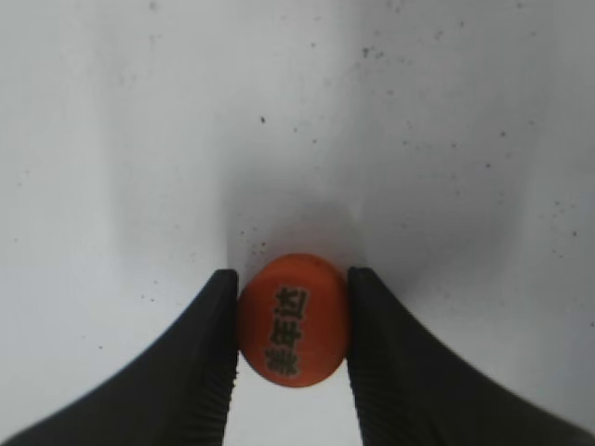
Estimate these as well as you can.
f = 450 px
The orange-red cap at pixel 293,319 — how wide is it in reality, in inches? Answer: Approx. 1.0 in
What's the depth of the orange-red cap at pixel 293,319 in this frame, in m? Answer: Approx. 0.106 m
